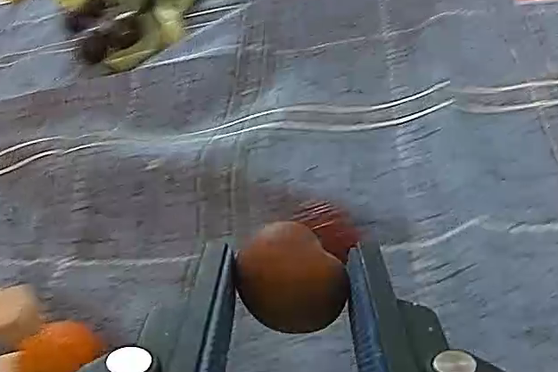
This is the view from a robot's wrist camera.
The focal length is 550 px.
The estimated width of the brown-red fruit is 2.5 centimetres.
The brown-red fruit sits 11.2 centimetres from the camera.
